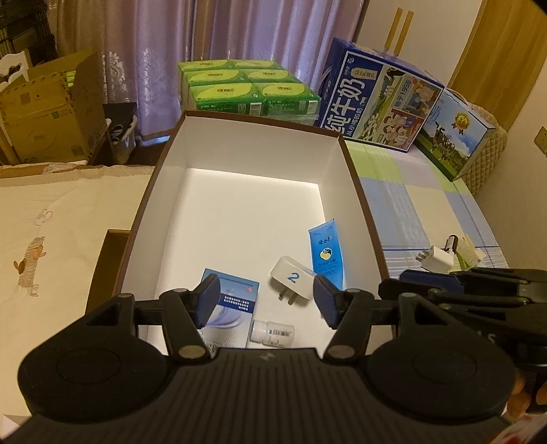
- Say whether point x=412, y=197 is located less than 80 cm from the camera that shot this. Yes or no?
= Yes.
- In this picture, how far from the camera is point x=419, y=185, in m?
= 0.534
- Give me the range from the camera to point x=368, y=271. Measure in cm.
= 25.9
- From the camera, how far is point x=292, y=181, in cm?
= 45.1
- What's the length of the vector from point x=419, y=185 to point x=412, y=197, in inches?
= 2.5
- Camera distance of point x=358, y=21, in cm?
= 103.6
